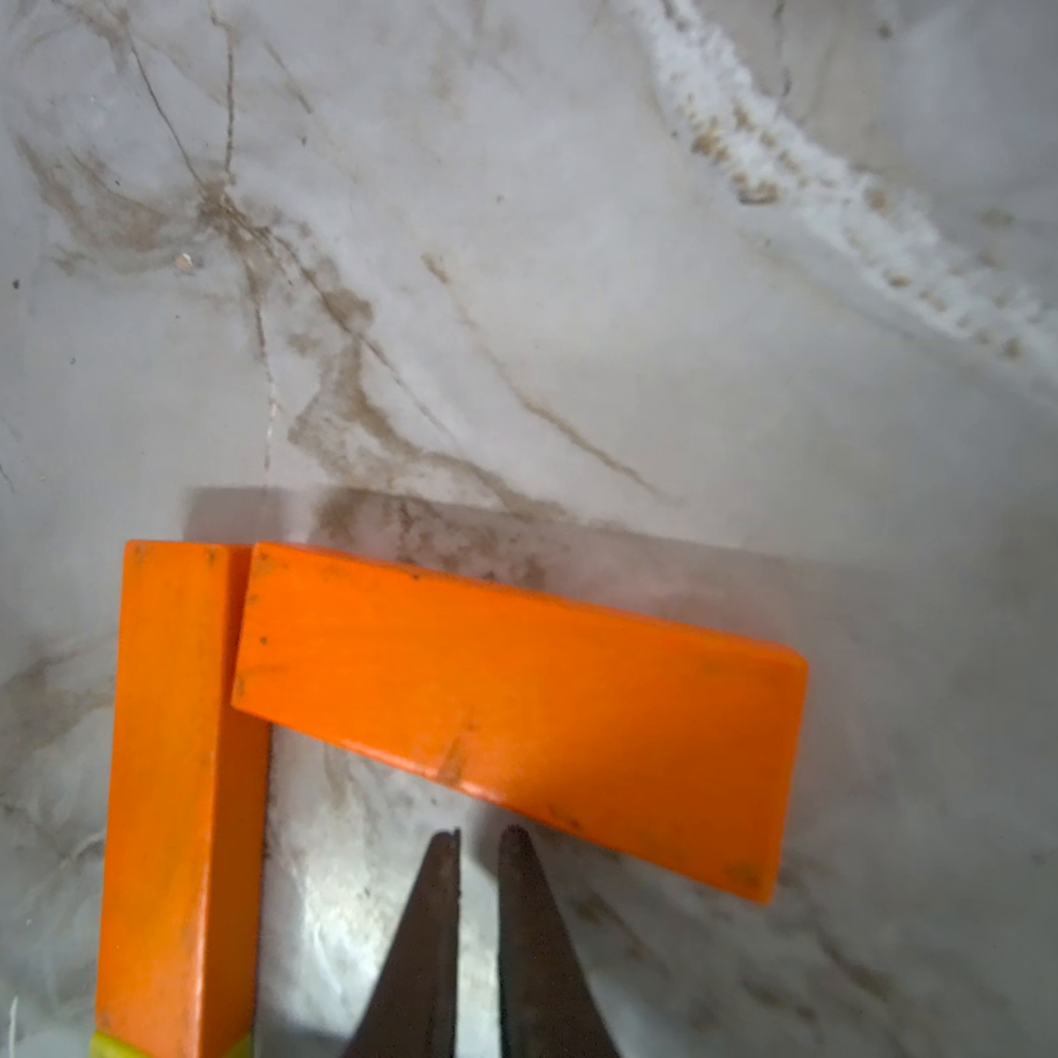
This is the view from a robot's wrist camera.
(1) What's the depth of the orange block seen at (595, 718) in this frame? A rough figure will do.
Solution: Looks like 8 centimeters.
